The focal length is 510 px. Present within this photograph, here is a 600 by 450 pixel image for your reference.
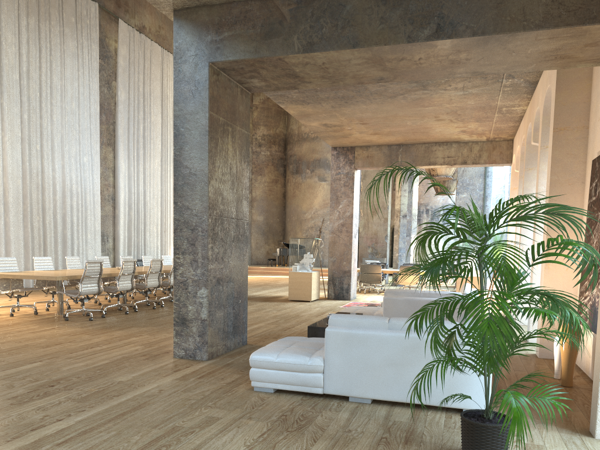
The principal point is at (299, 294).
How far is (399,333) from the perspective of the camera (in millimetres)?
4215

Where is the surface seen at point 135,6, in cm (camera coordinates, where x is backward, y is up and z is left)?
(-1788, 999, 573)

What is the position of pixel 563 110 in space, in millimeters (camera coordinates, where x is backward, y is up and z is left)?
(-6095, 2180, -3125)

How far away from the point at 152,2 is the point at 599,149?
5001mm

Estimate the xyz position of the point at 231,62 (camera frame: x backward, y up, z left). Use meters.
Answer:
(-5.52, 2.49, 0.73)

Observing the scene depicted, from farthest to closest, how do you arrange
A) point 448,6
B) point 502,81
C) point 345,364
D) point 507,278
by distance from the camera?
point 502,81 → point 448,6 → point 345,364 → point 507,278

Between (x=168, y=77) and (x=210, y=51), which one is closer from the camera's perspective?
(x=210, y=51)

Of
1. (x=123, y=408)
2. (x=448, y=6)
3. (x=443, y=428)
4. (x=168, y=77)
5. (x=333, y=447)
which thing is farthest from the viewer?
(x=168, y=77)

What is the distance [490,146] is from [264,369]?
956 centimetres

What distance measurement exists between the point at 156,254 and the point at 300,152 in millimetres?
11241

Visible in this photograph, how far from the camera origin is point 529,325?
7.40 metres

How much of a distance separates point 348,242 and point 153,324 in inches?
240

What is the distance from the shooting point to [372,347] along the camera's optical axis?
14.0ft

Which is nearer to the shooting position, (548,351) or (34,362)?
(34,362)

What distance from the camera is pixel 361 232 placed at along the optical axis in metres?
19.9

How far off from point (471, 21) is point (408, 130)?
6.42 m

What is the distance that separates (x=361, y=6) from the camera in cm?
501

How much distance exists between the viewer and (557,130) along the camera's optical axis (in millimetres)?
6131

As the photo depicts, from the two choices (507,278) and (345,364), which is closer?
(507,278)

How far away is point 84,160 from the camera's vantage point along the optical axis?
15.6 m

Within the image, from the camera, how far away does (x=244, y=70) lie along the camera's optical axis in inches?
227

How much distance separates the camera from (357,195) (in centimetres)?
1328

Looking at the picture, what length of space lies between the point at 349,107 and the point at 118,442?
7.65 m
